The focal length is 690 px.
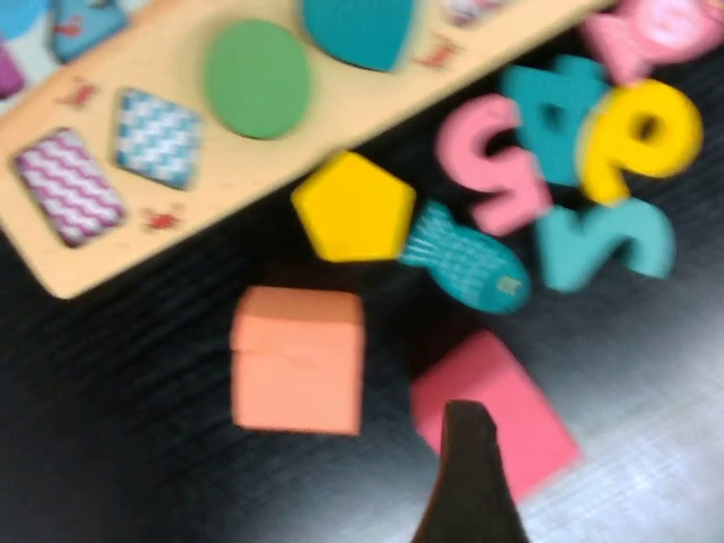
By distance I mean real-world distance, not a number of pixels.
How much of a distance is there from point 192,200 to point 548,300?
4.95 inches

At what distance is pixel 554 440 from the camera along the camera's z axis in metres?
0.212

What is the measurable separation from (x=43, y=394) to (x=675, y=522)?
231 mm

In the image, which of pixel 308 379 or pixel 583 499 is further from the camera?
pixel 583 499

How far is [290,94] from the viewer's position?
0.719 feet

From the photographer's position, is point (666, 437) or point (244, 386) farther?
point (666, 437)

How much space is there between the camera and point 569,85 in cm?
22.1

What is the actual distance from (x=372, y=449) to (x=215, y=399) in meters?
0.059

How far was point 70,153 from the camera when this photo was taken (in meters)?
0.229

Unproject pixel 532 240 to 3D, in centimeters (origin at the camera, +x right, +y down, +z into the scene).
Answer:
(5.7, -1.3, 23.5)

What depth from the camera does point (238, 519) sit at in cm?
25.2

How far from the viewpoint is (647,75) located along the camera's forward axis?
0.225 meters

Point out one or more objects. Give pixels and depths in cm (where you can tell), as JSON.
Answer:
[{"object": "green circle", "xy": [257, 80], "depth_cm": 21.9}, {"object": "flat yellow pentagon", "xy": [354, 207], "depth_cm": 22.0}, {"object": "pink cube", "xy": [498, 412]}, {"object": "yellow curved number", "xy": [638, 129], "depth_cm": 22.7}, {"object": "teal fish", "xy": [466, 264], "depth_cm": 23.1}]

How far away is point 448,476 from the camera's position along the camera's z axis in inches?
3.42

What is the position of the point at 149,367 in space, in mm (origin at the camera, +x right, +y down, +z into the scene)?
(-75, 31, 243)

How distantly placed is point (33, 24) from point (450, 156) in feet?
0.459

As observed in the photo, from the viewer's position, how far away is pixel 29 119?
0.748 ft
